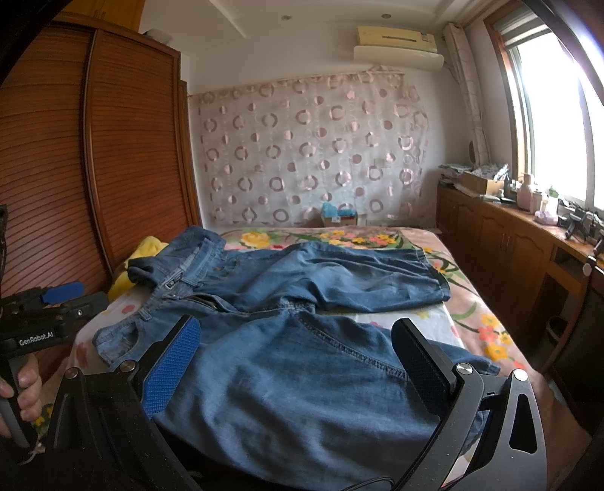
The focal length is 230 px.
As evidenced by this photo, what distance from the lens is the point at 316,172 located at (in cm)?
210.9

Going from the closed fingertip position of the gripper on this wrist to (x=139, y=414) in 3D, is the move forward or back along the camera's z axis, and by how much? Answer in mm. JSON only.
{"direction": "back", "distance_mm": 87}

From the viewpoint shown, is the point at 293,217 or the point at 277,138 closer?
the point at 277,138

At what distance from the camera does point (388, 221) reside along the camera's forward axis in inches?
84.31

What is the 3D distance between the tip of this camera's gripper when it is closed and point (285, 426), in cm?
14.5

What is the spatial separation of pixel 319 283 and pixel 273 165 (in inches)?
76.90

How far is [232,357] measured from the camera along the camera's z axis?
0.880ft

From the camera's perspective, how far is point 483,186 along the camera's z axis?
1241 millimetres

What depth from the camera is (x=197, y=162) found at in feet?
7.256

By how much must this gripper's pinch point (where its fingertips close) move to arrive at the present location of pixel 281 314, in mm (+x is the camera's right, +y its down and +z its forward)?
(-22, 55, 199)

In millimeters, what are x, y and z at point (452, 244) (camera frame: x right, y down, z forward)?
(1412, -56, 1750)

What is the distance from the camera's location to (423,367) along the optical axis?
72 mm

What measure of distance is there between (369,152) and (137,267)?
206.0 centimetres

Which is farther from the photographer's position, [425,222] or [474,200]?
[425,222]

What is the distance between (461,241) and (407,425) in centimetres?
192.0

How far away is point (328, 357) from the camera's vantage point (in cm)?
26.5

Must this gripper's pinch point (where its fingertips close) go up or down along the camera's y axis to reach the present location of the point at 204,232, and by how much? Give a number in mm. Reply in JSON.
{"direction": "up", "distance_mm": 89}

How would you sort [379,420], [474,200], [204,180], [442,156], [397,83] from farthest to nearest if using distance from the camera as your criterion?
[204,180], [442,156], [397,83], [474,200], [379,420]

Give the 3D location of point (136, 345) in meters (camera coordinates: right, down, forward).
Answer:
(-0.240, 0.144, 0.270)

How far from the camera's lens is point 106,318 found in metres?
0.356

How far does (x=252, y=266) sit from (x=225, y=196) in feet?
6.550

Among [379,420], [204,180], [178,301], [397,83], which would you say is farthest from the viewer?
[204,180]

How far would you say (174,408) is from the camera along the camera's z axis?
0.633 feet

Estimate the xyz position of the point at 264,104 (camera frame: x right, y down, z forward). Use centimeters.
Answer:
(-29.5, -139.6, 190.5)

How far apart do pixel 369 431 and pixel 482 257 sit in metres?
1.682

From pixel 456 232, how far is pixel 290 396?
204.0cm

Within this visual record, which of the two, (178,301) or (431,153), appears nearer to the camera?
(178,301)
